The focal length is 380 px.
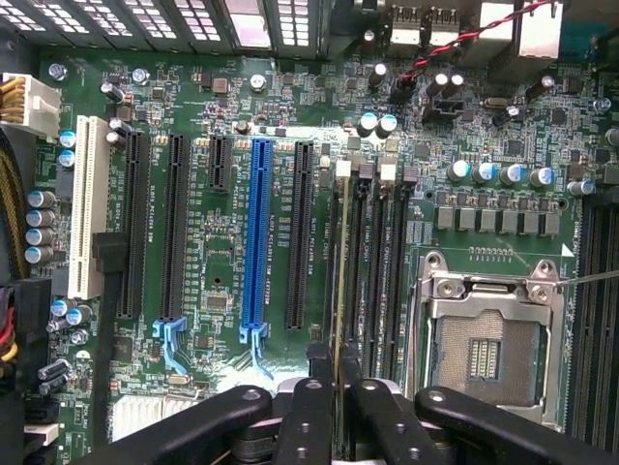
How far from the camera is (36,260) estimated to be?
185mm

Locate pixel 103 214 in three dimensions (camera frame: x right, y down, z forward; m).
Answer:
(-0.101, -0.011, 0.187)

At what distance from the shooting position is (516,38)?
161mm

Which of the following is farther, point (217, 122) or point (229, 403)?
point (217, 122)

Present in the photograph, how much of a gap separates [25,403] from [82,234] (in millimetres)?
93

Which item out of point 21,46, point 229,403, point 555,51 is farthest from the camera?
point 21,46

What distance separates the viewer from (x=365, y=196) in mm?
186

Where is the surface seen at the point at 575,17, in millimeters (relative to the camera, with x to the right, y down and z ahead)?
(121, -99, 170)

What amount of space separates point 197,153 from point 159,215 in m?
0.04

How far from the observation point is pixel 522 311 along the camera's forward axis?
7.34 inches

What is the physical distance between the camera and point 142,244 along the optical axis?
190 millimetres

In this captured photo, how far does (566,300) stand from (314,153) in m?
0.15

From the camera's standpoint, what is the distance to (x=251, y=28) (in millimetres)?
164

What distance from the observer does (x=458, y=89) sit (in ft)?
0.61

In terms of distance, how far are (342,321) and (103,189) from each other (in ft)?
0.44

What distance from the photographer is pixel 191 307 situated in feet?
0.63

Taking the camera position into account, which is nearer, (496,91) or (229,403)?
(229,403)

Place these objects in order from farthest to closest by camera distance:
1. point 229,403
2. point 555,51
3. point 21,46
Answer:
point 21,46
point 555,51
point 229,403

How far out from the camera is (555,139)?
0.19 metres

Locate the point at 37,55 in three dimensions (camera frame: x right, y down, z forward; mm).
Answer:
(-137, -92, 190)

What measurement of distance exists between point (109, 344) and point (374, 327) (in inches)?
5.20

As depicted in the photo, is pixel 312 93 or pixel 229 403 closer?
pixel 229 403
